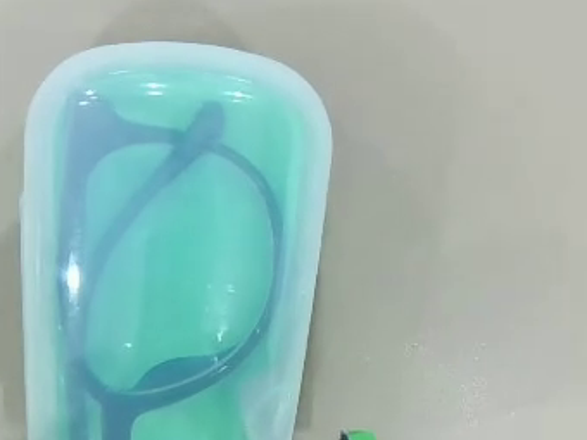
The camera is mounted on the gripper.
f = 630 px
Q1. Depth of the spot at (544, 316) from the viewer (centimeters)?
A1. Close to 17.2 cm.

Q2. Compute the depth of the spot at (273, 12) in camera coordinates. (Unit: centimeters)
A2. About 14.0 cm from the camera.

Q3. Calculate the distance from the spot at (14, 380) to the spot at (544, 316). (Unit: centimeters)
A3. About 14.9 cm apart.

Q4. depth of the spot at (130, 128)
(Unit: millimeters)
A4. Close to 123 mm.

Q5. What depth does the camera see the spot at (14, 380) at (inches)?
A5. About 5.8 in.

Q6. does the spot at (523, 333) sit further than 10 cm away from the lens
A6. Yes.

